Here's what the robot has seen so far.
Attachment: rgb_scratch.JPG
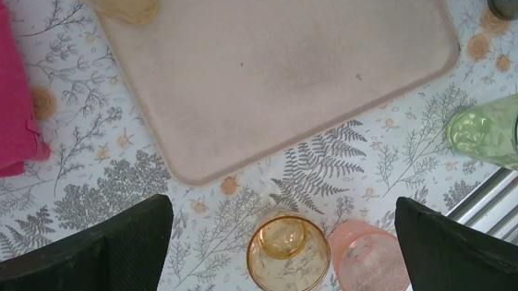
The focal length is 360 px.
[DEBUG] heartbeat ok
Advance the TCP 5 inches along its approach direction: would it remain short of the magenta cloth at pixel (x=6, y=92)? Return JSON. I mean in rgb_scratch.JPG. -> {"estimate": true}
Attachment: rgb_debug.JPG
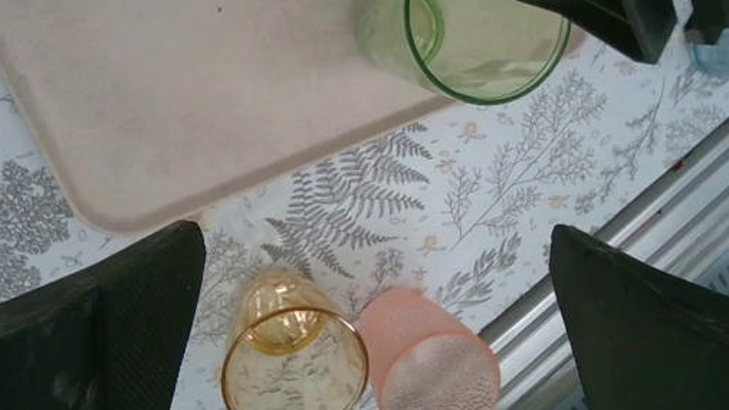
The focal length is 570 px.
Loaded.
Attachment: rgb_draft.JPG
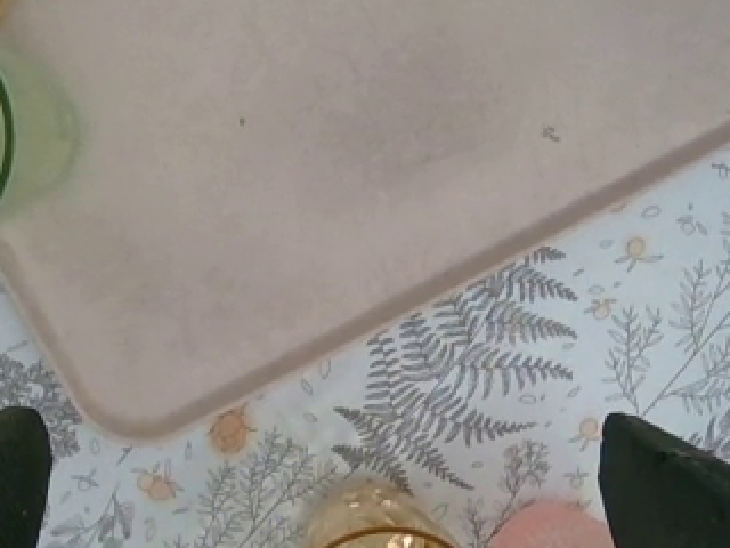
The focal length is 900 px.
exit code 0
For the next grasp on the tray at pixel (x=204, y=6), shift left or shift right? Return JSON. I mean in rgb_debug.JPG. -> {"estimate": "left"}
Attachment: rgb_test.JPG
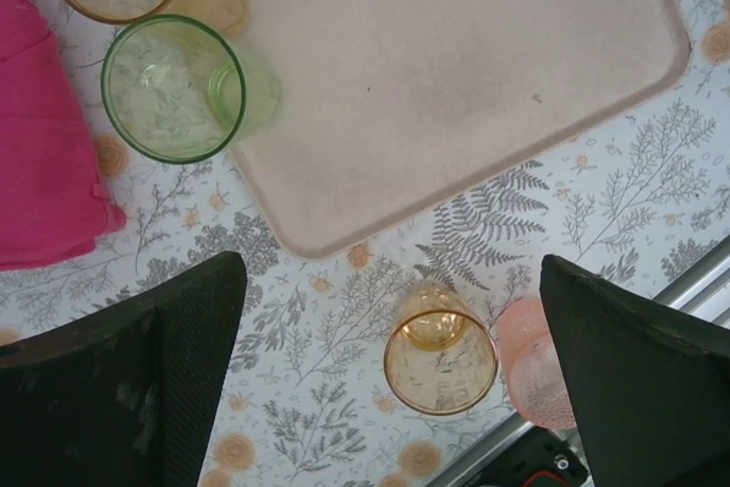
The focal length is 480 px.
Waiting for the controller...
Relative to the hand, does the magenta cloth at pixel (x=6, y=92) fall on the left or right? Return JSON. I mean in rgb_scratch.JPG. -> {"estimate": "left"}
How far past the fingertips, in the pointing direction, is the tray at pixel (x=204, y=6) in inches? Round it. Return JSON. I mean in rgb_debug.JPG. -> {"estimate_in": 9}
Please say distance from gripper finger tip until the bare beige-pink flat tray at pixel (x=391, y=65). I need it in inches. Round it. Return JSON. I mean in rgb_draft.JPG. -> {"estimate_in": 11}
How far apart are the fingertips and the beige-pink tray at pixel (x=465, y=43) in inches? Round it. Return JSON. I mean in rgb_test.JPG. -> {"estimate_in": 12}
